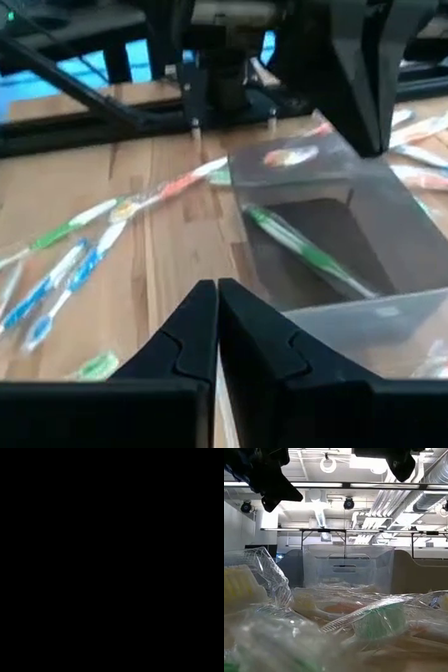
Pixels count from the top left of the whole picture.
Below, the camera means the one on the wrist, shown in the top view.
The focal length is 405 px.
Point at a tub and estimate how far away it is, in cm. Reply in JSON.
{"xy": [344, 230], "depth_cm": 40.2}
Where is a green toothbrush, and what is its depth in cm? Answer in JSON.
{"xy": [300, 249], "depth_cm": 38.1}
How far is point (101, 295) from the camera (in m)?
0.377
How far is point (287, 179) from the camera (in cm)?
43.5
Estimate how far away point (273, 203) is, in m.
0.439
